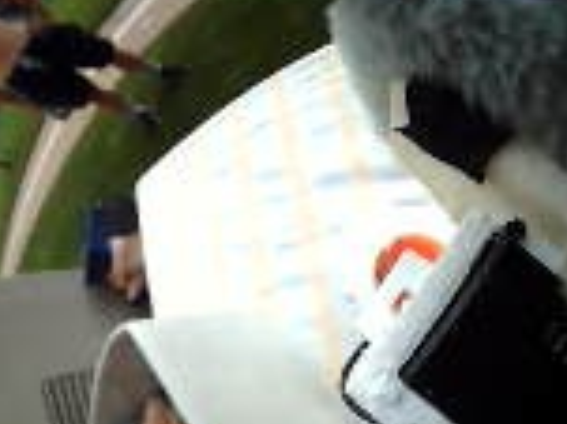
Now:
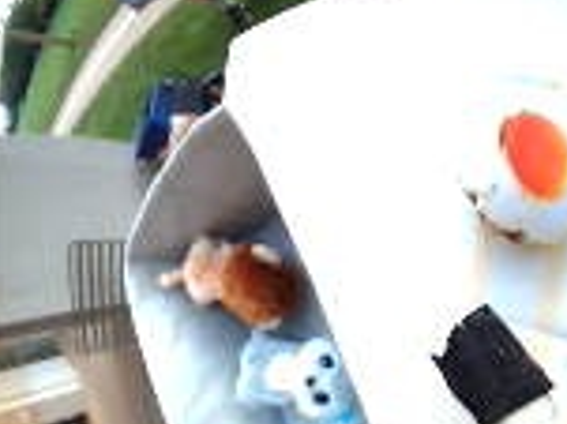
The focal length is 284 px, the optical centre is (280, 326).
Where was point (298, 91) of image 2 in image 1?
[201, 236]
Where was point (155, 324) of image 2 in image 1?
out of view
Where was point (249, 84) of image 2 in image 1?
[159, 230]
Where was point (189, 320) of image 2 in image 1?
out of view
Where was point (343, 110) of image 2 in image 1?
[243, 252]
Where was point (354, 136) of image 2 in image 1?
[259, 277]
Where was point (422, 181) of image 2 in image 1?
[327, 311]
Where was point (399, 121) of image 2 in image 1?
[293, 255]
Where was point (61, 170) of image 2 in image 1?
[18, 310]
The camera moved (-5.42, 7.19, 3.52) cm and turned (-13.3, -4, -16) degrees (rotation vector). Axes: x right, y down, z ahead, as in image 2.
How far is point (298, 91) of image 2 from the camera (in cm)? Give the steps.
In image 1: (201, 236)
Lens distortion: too large to triangulate
Estimated depth ≈ 28.4 cm
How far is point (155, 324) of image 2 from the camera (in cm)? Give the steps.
In image 1: out of view, so can't triangulate
Estimated depth ≈ 31.2 cm
